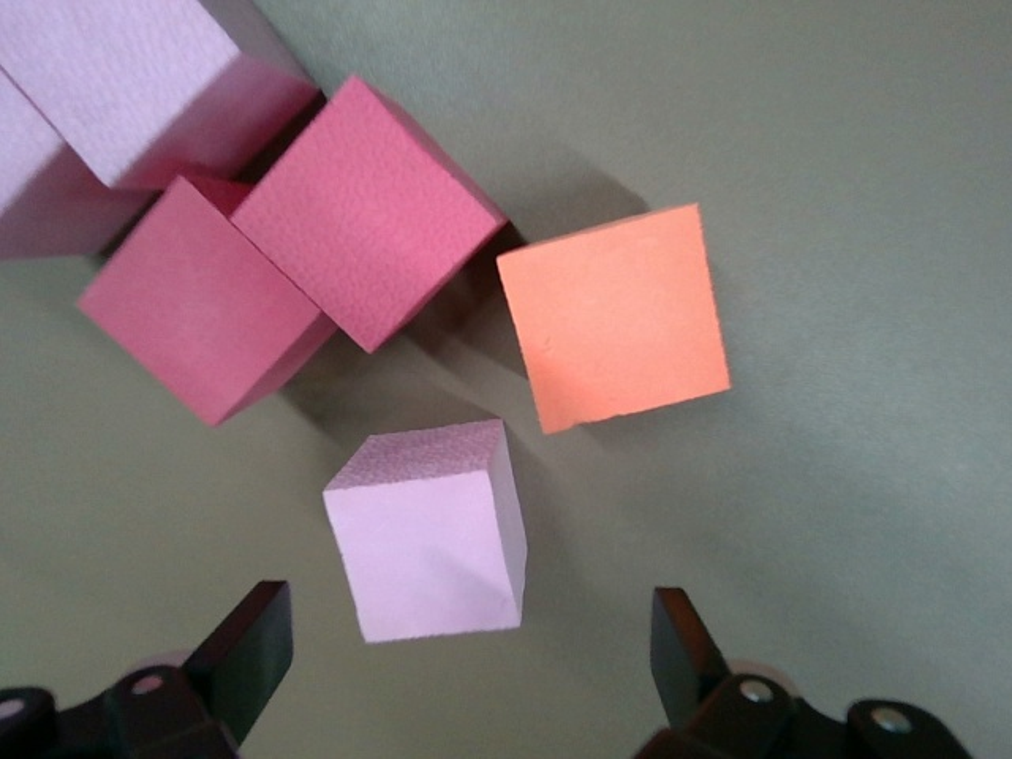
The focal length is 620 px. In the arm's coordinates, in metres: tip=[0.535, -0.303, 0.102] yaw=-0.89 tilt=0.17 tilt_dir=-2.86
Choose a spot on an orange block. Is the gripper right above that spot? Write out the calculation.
Orange block: at (612, 309)
Where the gripper would land: (489, 533)
Error right in the picture ≈ 0.040 m
Error up in the picture ≈ 0.077 m
Picture right, in the arm's axes = (cos(yaw), sin(yaw)) = (cos(-0.89), sin(-0.89)) = (0.629, -0.777)
Picture up, in the arm's axes = (-sin(yaw), cos(yaw)) = (0.777, 0.629)
Move = error right * picture right + error up * picture up = 0.040 * (0.629, -0.777) + 0.077 * (0.777, 0.629) = (0.085, 0.017) m
Goal = tip + move = (0.535, -0.303) + (0.085, 0.017) = (0.620, -0.286) m
Length of the move = sqrt(0.085^2 + 0.017^2) = 0.087 m
Lined up (within 0.02 m)? 0.087 >= 0.02, so no
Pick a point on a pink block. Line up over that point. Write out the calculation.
Pink block: at (422, 506)
Where the gripper would land: (489, 533)
Error right in the picture ≈ -0.022 m
Error up in the picture ≈ 0.010 m
Picture right, in the arm's axes = (cos(yaw), sin(yaw)) = (cos(-0.89), sin(-0.89)) = (0.629, -0.777)
Picture up, in the arm's axes = (-sin(yaw), cos(yaw)) = (0.777, 0.629)
Move = error right * picture right + error up * picture up = -0.022 * (0.629, -0.777) + 0.010 * (0.777, 0.629) = (-0.006, 0.023) m
Goal = tip + move = (0.535, -0.303) + (-0.006, 0.023) = (0.529, -0.280) m
Length of the move = sqrt((-0.006)^2 + 0.023^2) = 0.024 m
Lined up before moving (within 0.02 m)? 0.024 >= 0.02, so no
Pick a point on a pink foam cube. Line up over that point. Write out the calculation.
Pink foam cube: at (155, 87)
Where the gripper would land: (489, 533)
Error right in the picture ≈ -0.093 m
Error up in the picture ≈ 0.145 m
Picture right, in the arm's axes = (cos(yaw), sin(yaw)) = (cos(-0.89), sin(-0.89)) = (0.629, -0.777)
Picture up, in the arm's axes = (-sin(yaw), cos(yaw)) = (0.777, 0.629)
Move = error right * picture right + error up * picture up = -0.093 * (0.629, -0.777) + 0.145 * (0.777, 0.629) = (0.054, 0.163) m
Goal = tip + move = (0.535, -0.303) + (0.054, 0.163) = (0.589, -0.140) m
Length of the move = sqrt(0.054^2 + 0.163^2) = 0.172 m
Lined up before moving (within 0.02 m)? 0.172 >= 0.02, so no
